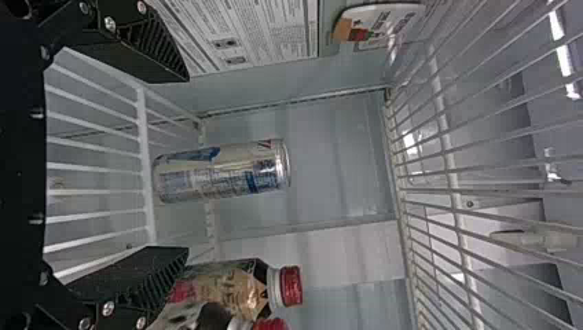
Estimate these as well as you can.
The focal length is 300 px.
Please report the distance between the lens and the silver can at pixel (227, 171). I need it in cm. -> 28.4 cm.
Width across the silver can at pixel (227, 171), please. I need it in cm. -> 5.0 cm.
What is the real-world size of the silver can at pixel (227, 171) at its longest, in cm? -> 13.2 cm.
